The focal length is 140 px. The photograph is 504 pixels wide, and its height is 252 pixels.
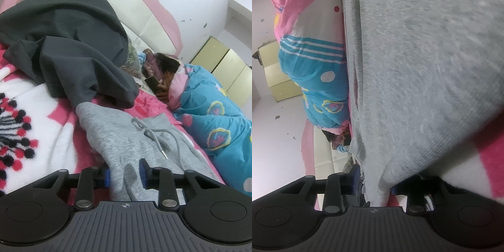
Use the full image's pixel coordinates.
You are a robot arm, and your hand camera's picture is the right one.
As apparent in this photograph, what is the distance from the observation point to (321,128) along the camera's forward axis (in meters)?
1.15

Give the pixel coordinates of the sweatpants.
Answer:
(424, 77)

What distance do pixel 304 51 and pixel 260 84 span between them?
9.193 ft

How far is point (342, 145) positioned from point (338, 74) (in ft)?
3.00

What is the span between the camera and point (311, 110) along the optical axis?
3.129 feet

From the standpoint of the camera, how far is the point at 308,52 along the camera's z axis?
0.40 metres

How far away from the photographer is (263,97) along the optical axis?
2358 millimetres

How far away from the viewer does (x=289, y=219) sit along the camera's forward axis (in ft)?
0.14

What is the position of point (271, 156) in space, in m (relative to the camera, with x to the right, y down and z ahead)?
(-1.307, 0.366, 1.403)

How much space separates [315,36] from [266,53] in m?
2.07

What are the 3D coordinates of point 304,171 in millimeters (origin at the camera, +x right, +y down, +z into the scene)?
(-757, 467, 1308)

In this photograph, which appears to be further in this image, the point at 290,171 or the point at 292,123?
the point at 292,123

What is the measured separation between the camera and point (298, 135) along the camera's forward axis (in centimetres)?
166.9

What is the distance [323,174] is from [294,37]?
117.0 centimetres

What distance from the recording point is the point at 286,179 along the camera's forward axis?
4.033 feet

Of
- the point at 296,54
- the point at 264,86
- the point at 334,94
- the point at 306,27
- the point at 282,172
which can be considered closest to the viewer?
the point at 306,27

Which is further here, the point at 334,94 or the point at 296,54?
the point at 334,94

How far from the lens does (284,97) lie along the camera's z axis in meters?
2.19
